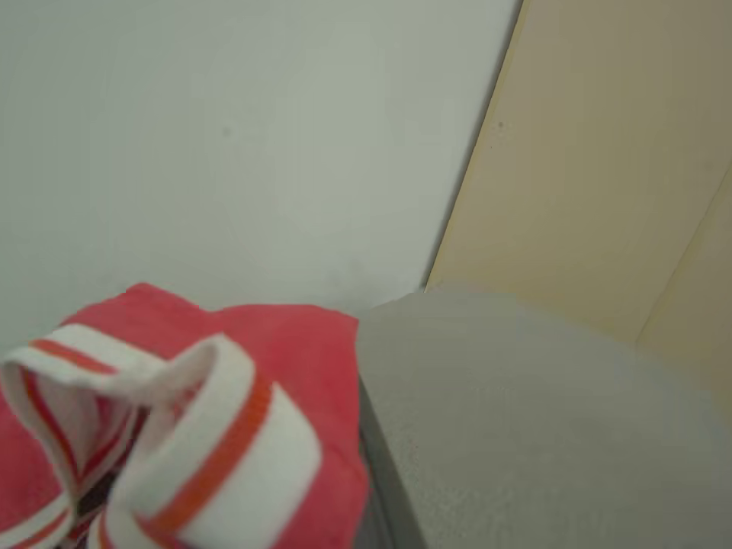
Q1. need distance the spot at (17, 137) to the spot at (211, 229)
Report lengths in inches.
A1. 8.8 inches

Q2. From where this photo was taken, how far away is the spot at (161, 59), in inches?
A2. 14.6 inches

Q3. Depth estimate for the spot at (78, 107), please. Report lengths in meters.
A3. 0.326 meters

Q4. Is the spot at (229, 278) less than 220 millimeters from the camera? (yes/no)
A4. No

